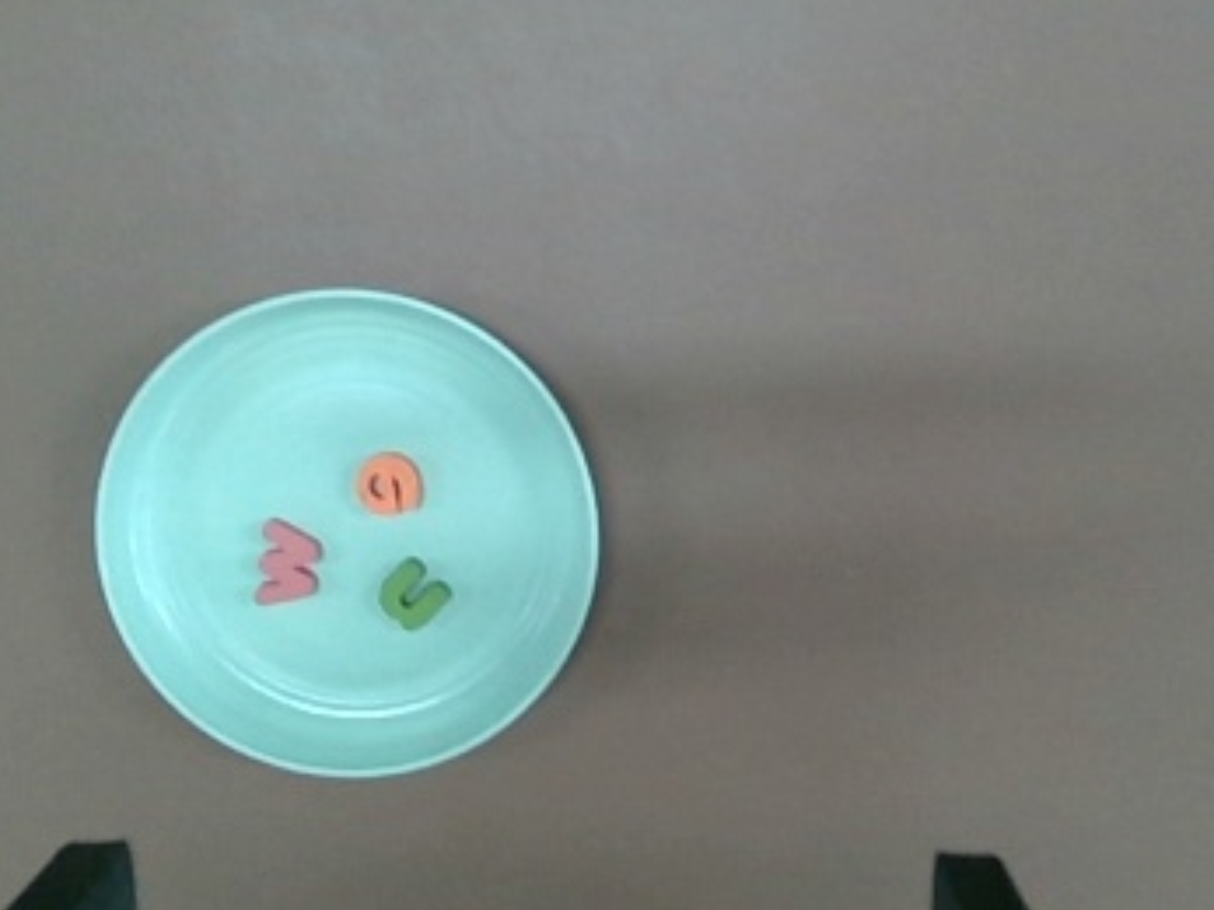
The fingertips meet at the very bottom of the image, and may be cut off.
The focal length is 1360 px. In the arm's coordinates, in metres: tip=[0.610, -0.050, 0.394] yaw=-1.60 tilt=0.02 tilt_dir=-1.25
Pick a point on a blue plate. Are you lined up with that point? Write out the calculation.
Blue plate: at (341, 488)
Where the gripper would land: (583, 427)
Gap right in the picture ≈ -0.100 m
Gap up in the picture ≈ -0.023 m
Picture right, in the arm's axes = (cos(yaw), sin(yaw)) = (cos(-1.60), sin(-1.60)) = (-0.029, -1.000)
Picture up, in the arm's axes = (-sin(yaw), cos(yaw)) = (1.000, -0.029)
Move = gap right × picture right + gap up × picture up = -0.100 × (-0.029, -1.000) + (-0.023) × (1.000, -0.029) = (-0.020, 0.101) m
New position = tip + move = (0.610, -0.050) + (-0.020, 0.101) = (0.590, 0.051) m
Length of the move = √((-0.020)² + 0.101²) = 0.103 m
Lined up (within 0.02 m)? 0.103 ≥ 0.02, so no
